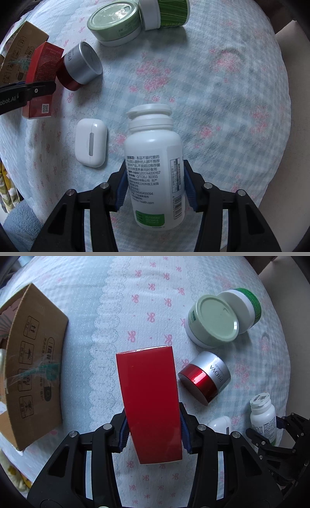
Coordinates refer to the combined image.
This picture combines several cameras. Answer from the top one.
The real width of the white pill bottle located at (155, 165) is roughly 46 mm.
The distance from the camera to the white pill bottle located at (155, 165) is 80 mm.
